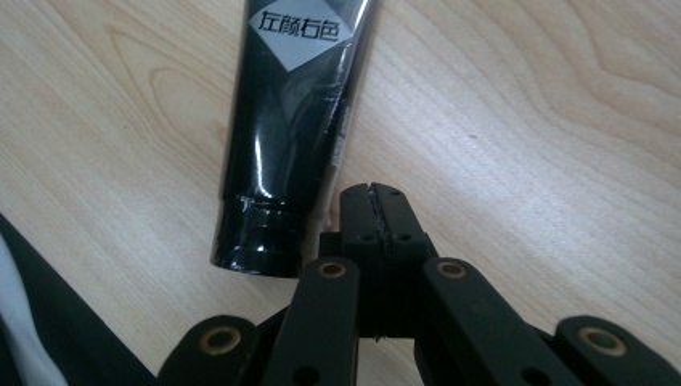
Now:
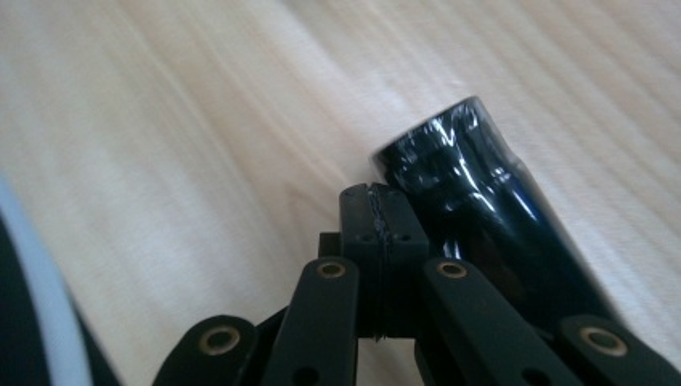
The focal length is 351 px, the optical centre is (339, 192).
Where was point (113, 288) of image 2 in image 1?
out of view
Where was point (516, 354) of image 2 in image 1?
on the gripper
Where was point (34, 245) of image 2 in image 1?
out of view
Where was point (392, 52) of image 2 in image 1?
out of view
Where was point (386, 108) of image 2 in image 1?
out of view
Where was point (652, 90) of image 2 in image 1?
out of view
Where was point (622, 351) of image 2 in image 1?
on the gripper
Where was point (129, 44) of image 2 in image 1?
out of view
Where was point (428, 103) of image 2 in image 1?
out of view
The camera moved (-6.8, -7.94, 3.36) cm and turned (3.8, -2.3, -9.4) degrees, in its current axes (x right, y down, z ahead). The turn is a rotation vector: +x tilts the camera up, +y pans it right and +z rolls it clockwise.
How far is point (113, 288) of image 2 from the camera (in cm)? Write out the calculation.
In image 1: out of view, so can't triangulate
Estimated depth ≈ 14.3 cm
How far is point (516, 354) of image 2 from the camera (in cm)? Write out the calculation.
In image 1: it moves with the camera, so can't triangulate
Estimated depth ≈ 4.9 cm
